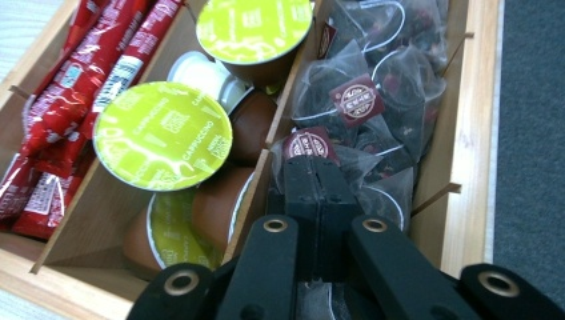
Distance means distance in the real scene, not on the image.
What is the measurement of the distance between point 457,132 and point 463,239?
1.54 inches

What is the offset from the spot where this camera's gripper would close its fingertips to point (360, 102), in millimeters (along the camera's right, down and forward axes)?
(28, -33, 22)

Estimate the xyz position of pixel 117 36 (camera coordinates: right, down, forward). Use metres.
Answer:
(-0.085, -0.063, 0.148)

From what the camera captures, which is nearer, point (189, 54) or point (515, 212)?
point (189, 54)

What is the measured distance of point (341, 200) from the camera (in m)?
0.080

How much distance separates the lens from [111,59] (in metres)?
0.147

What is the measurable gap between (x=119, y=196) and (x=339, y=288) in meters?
0.108

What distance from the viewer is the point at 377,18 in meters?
0.148

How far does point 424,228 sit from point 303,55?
9.1 cm

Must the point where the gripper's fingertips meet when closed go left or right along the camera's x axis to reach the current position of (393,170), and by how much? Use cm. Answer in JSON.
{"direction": "right", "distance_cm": 4.3}

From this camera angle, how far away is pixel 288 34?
12.5 centimetres

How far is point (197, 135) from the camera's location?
0.122m

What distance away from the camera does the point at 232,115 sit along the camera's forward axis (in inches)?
5.69

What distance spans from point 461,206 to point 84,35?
0.187 m

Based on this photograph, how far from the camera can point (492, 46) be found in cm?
11.9

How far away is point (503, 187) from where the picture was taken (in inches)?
31.01

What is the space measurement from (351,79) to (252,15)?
0.177 ft

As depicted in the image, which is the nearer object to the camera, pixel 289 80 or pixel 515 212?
pixel 289 80

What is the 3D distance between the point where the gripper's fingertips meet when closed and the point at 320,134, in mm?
28

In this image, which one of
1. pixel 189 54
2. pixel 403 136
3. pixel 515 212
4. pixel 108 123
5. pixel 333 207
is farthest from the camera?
pixel 515 212

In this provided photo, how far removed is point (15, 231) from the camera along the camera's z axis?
0.151m

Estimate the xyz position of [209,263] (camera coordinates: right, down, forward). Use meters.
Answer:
(-0.037, 0.053, 0.147)

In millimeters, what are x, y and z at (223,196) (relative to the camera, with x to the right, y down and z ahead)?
(-26, 16, 128)

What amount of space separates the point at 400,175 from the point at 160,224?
10.8 centimetres

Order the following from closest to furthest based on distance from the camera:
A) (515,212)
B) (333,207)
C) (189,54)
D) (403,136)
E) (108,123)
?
1. (333,207)
2. (108,123)
3. (403,136)
4. (189,54)
5. (515,212)

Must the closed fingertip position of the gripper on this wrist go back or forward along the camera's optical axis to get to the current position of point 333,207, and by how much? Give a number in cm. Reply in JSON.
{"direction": "back", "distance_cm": 3.4}
